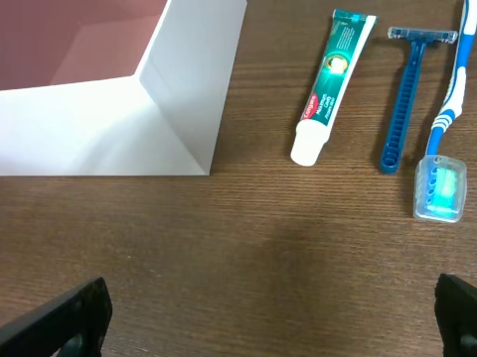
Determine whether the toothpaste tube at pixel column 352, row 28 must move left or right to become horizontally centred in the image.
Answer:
Left.
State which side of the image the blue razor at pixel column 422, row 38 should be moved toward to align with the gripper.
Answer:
Left.
